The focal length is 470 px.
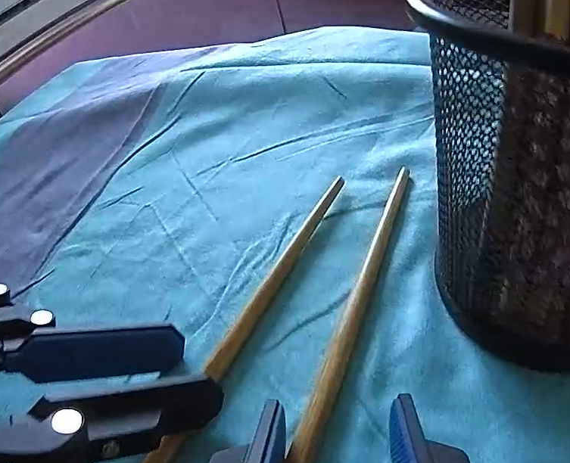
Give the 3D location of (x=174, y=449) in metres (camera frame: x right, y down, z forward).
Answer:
(-0.035, 0.065, 0.129)

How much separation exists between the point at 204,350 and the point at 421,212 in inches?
3.80

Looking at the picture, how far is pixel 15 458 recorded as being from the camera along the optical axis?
0.256ft

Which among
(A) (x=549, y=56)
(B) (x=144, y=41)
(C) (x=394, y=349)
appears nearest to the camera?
(A) (x=549, y=56)

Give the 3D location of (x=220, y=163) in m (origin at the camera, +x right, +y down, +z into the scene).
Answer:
(-0.033, -0.035, 0.236)

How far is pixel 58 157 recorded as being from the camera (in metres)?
0.298

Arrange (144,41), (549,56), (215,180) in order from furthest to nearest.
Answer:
(144,41), (215,180), (549,56)

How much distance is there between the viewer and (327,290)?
0.160 m

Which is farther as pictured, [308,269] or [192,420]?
[308,269]

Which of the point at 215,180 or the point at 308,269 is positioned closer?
the point at 308,269

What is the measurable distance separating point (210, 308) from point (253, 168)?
0.082m

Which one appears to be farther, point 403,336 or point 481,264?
point 403,336

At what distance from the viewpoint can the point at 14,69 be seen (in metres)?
0.566

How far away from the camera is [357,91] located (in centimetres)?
24.6

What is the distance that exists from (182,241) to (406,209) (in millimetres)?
95

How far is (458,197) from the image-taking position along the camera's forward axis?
0.376 feet

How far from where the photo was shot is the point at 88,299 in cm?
19.0

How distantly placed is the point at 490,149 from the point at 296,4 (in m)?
1.199

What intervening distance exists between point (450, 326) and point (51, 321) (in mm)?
127

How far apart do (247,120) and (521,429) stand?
8.21 inches

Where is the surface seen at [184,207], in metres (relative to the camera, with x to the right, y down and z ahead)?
(-0.048, -0.012, 0.217)

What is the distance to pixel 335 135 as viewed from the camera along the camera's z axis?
0.748 ft

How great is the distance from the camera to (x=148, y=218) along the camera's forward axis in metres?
0.218
